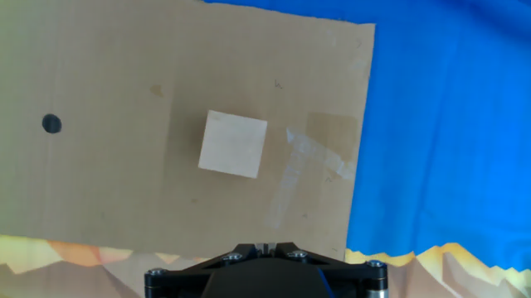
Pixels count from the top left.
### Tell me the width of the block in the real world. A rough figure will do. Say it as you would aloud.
two inches

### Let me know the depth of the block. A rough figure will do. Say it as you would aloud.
fourteen inches

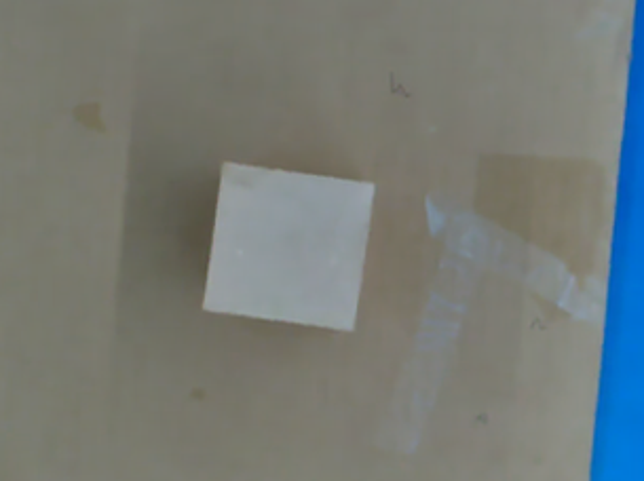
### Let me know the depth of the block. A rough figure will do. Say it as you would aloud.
fourteen inches

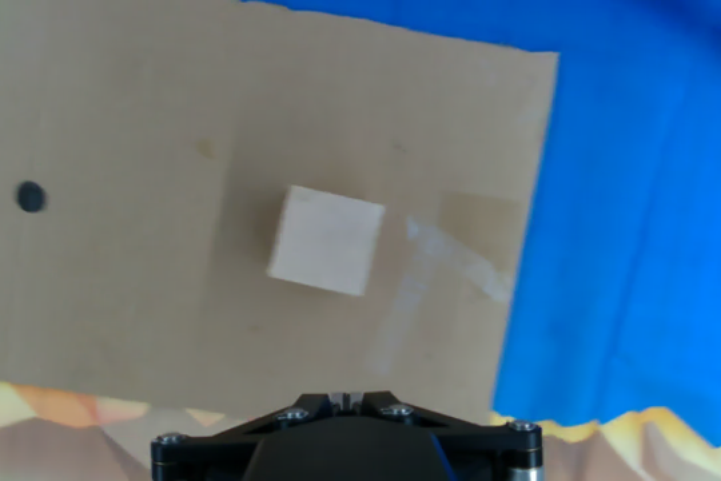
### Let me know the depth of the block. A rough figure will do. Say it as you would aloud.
fifteen inches

